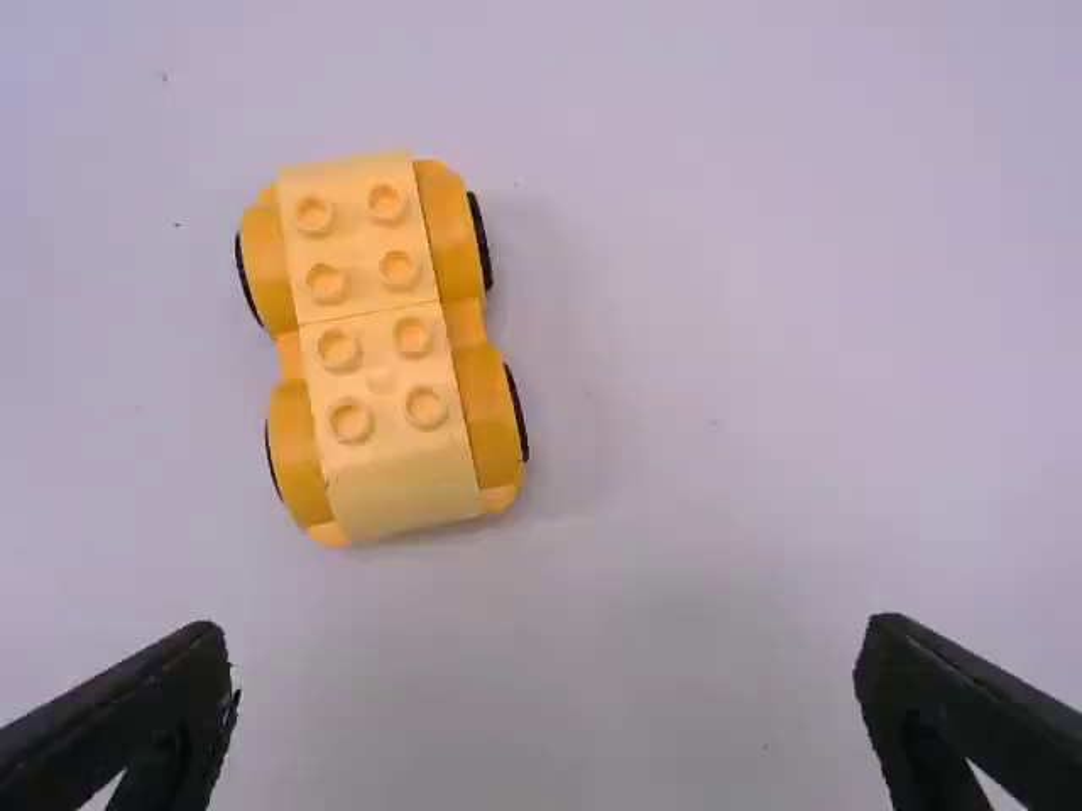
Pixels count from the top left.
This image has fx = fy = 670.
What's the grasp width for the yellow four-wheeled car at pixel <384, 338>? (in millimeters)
52 millimeters
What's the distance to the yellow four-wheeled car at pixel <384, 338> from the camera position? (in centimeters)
14.6 centimeters
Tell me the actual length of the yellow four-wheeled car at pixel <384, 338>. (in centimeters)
8.9 centimeters
